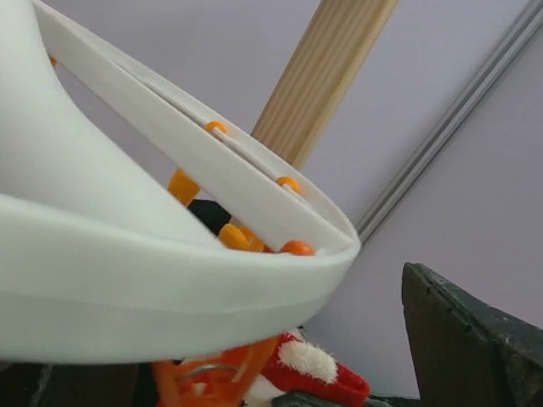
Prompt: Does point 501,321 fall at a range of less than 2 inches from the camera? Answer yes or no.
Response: No

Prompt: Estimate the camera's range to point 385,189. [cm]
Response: Approximately 92.6 centimeters.

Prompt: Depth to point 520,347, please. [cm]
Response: 8.2 centimeters, roughly.

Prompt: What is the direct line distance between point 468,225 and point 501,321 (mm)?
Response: Approximately 782 millimeters.

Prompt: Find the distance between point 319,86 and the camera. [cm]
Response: 34.5 centimeters from the camera.

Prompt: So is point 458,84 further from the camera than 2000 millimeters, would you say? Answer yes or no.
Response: No

